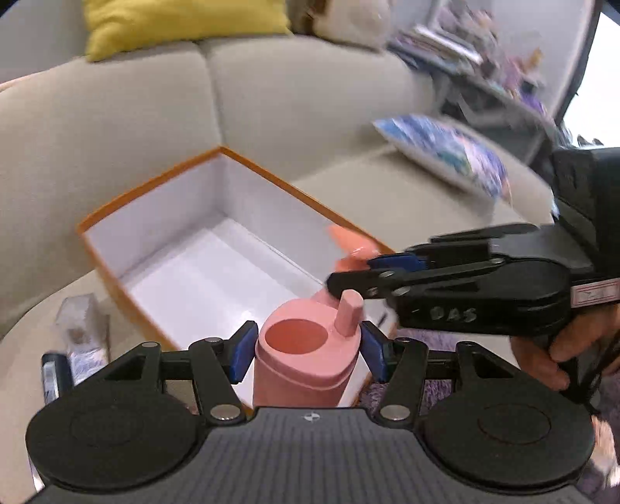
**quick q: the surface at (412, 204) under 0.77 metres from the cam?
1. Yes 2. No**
1.

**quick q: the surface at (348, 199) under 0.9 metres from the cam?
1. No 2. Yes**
2.

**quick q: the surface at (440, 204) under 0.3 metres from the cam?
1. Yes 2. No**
2.

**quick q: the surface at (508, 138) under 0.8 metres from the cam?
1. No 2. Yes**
1.

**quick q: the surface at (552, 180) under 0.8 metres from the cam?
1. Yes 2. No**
2.

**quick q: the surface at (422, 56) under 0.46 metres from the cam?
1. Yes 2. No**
2.

